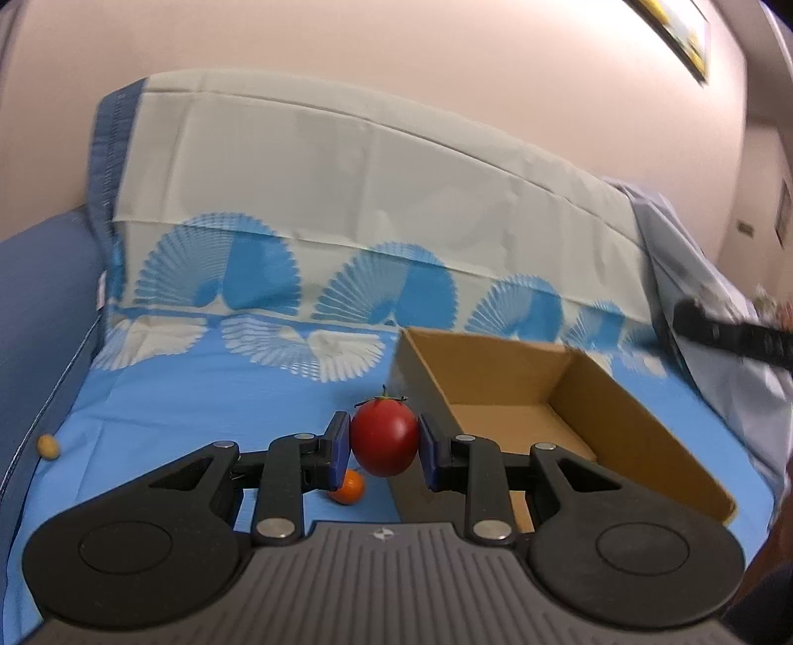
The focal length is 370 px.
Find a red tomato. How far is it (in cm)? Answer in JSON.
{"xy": [384, 428], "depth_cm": 13.9}
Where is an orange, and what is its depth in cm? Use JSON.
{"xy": [356, 486], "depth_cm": 33.4}
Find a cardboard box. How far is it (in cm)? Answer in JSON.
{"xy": [519, 395], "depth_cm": 51.0}
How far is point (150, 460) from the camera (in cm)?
30.3
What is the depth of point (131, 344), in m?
0.46
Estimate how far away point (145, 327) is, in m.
0.50
